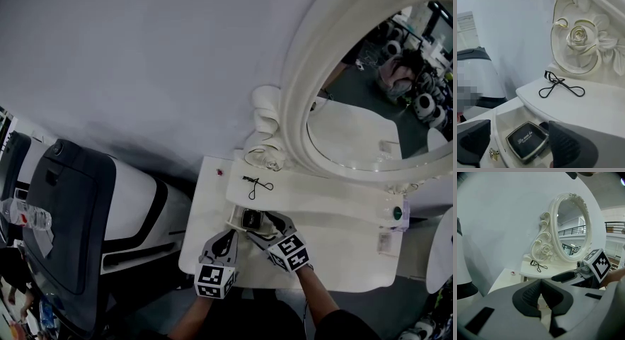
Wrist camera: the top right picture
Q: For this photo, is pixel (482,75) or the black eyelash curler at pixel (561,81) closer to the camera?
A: The black eyelash curler at pixel (561,81).
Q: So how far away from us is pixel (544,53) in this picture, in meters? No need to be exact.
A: 0.29 meters.
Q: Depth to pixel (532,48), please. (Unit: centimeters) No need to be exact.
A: 33 centimeters.
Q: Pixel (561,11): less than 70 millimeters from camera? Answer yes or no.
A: No.
